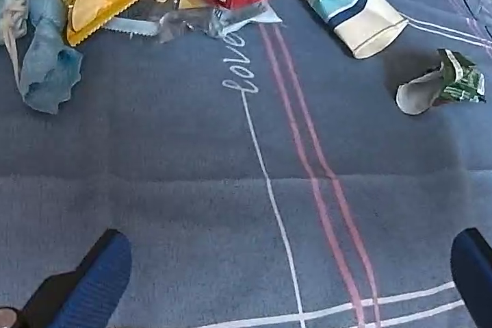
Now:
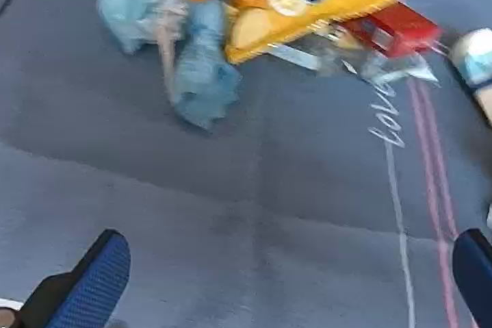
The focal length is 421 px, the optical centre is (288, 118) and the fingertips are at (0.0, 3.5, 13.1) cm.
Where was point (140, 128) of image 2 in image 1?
out of view
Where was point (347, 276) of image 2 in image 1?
[214, 229]
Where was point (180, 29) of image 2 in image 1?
[23, 24]
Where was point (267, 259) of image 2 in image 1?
[129, 227]
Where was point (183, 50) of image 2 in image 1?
[29, 44]
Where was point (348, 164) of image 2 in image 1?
[202, 120]
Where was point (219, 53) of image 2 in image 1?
[59, 39]
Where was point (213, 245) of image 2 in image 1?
[75, 223]
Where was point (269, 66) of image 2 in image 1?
[112, 41]
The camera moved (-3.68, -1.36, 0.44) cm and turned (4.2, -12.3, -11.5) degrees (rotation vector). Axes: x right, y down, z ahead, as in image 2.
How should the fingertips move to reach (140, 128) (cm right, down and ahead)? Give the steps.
Same point in image 1: out of view, so can't triangulate
Estimated depth ≈ 22.0 cm
Right of the camera ≈ -8.1 cm
Down from the camera ≈ 0.5 cm
From the fingertips = (right, down, depth) - fingertips = (-8.1, 0.5, 22.0) - (0.0, 3.5, 13.1) = (-8.1, -3.0, 8.9) cm
Is that point where the fingertips would close? no
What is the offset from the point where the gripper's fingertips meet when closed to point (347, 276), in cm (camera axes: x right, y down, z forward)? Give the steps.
Same point in image 1: (214, 229)
Lens distortion: too large to triangulate
Estimated depth ≈ 20.8 cm
Right of the camera ≈ 3.1 cm
Down from the camera ≈ 8.2 cm
From the fingertips = (right, down, depth) - fingertips = (3.1, 8.2, 20.8) - (0.0, 3.5, 13.1) = (3.1, 4.7, 7.7) cm
Is that point where the fingertips would close? no
